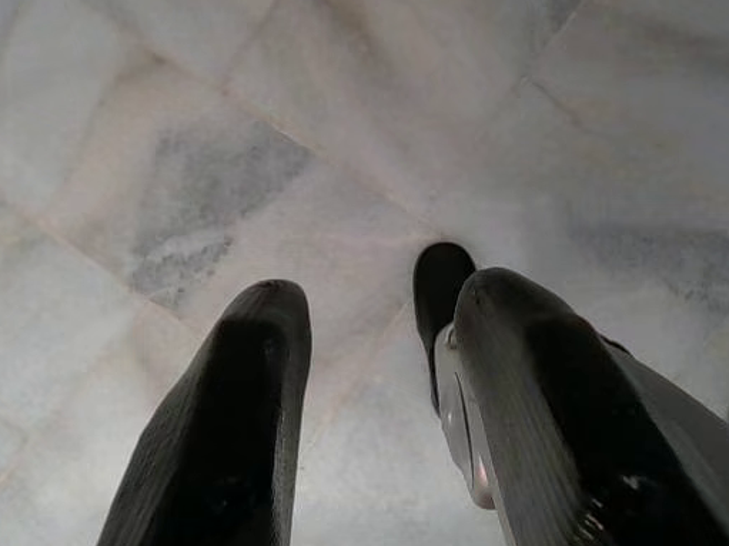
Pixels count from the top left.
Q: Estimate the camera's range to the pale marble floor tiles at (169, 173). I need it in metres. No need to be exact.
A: around 0.68m
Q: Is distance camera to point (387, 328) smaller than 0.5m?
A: no
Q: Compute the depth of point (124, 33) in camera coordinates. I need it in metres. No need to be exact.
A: around 0.68m
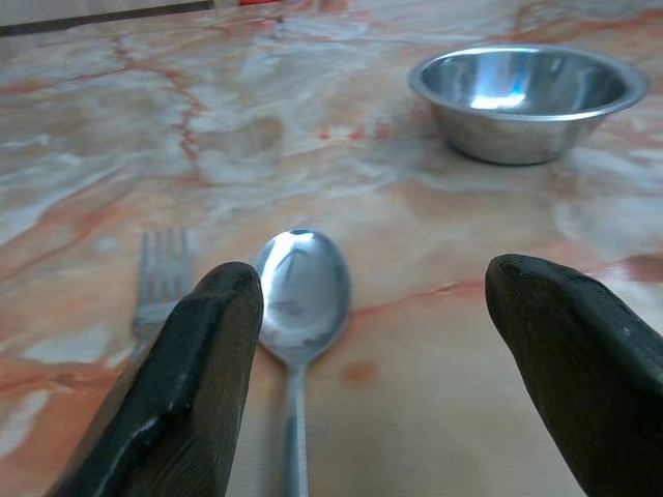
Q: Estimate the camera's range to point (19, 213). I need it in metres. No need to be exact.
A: around 0.25m
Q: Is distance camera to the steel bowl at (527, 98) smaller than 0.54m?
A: yes
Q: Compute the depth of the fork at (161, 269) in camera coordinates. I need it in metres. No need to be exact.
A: around 0.19m
